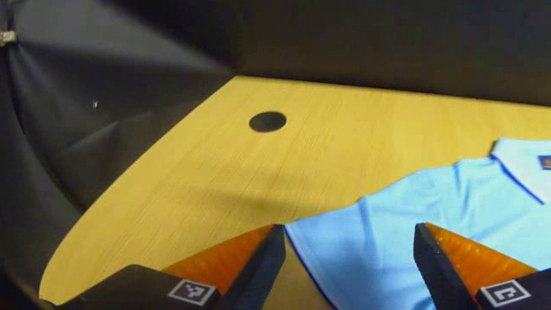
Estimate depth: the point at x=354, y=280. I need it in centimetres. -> Around 18.9cm.
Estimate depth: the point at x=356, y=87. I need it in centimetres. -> Around 40.6cm.
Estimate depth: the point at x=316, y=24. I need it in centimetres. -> Around 32.7cm.
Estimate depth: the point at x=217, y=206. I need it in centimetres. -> Around 27.5cm.
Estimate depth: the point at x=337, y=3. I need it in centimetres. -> Around 28.6cm.
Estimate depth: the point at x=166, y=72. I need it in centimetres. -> Around 44.9cm.
